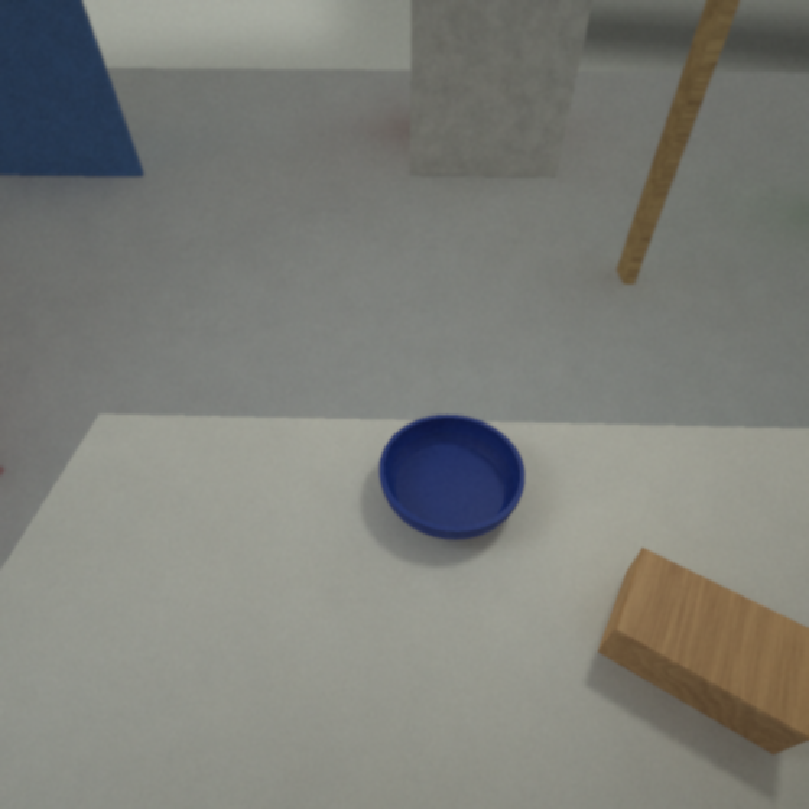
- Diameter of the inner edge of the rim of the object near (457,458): 3 inches
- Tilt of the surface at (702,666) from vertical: 89 degrees
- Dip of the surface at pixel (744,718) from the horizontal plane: 90 degrees
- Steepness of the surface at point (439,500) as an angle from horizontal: 0 degrees
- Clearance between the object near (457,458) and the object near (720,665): 2 inches
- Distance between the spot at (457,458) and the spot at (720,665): 6 inches
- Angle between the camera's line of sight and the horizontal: 45 degrees
